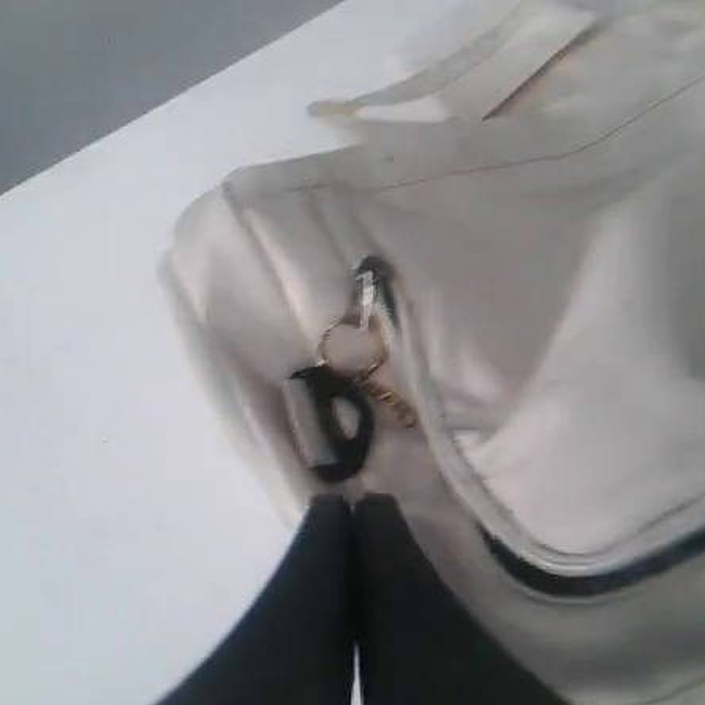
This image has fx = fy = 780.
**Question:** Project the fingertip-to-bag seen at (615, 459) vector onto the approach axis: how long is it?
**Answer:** 15.1 cm

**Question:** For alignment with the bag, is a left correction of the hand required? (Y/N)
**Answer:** N

